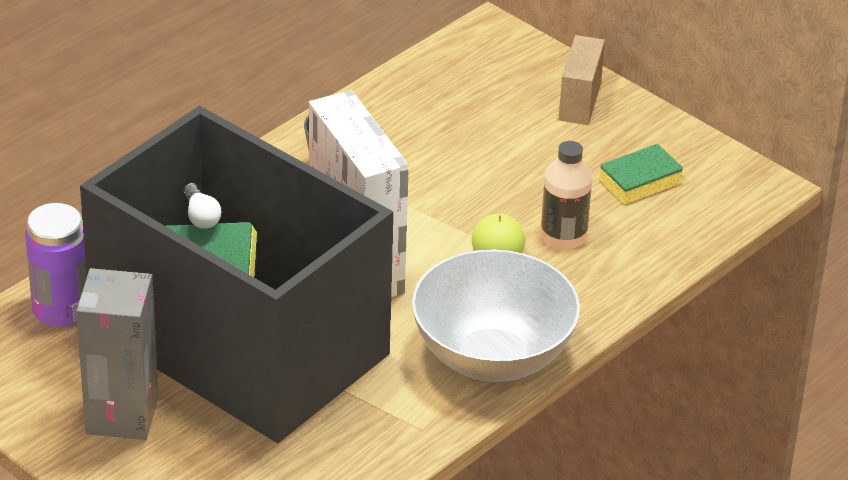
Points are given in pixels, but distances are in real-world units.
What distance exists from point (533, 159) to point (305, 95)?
1.658 m

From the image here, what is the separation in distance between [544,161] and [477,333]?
35.2 centimetres

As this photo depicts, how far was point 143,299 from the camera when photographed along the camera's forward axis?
2965 mm

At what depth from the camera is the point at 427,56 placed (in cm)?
364.5

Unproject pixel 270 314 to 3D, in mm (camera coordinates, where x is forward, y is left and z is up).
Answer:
(2945, 169, -82)

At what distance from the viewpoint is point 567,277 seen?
330.3 cm

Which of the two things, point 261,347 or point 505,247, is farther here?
point 505,247

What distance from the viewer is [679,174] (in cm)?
343.4

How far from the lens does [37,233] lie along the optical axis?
3.120 metres

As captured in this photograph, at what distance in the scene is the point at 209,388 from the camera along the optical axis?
3101 mm

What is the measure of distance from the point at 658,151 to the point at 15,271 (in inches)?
62.90

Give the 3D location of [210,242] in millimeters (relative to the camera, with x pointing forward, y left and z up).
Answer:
(3130, 249, -3)

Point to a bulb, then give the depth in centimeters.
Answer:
(202,208), 310.8 centimeters

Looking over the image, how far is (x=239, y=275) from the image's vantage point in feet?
9.688

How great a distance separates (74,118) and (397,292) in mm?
1880

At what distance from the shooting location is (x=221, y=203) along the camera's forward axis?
3.236 metres

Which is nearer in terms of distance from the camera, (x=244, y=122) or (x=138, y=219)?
(x=138, y=219)

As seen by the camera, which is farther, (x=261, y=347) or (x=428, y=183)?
(x=428, y=183)

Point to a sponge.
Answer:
[641, 173]
